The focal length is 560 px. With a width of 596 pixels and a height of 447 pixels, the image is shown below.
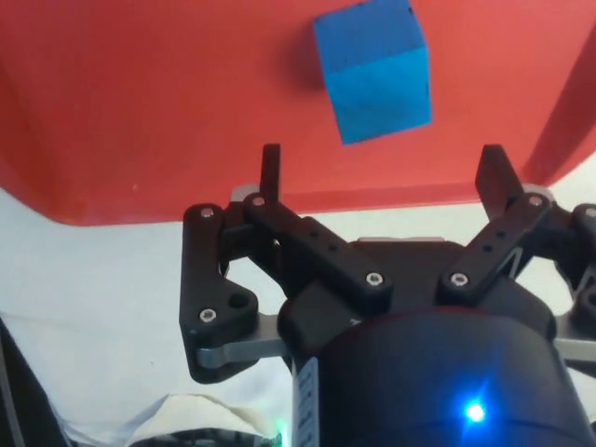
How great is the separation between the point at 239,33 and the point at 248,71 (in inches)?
0.98

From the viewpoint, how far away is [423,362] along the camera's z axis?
0.368ft

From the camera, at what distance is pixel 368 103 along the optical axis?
269mm

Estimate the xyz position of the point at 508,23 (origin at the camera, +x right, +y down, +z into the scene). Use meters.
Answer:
(0.115, -0.115, 0.313)

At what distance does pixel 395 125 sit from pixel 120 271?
0.955ft

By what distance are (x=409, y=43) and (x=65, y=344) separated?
461 mm

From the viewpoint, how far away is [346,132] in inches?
11.07

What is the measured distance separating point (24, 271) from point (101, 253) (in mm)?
67

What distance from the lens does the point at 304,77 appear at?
33.0 cm

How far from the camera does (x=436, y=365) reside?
0.366ft

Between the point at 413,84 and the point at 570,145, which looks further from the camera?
the point at 570,145

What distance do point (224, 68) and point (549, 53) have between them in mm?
188

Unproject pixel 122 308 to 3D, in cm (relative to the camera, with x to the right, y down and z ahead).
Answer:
(-16.3, 6.9, 52.2)

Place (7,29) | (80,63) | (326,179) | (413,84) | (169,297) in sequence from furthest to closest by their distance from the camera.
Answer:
1. (169,297)
2. (326,179)
3. (80,63)
4. (7,29)
5. (413,84)

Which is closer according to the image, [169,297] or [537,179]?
[537,179]

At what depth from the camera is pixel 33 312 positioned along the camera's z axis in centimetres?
51.2

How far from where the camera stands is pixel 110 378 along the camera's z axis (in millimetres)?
633

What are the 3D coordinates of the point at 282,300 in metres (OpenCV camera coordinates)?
(-0.016, 0.063, 0.534)

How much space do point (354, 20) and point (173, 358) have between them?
0.439 m

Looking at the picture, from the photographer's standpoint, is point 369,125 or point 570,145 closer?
point 369,125

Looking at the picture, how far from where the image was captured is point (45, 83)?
0.318m

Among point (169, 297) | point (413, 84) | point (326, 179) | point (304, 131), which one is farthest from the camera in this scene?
point (169, 297)

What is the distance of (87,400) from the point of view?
674 mm
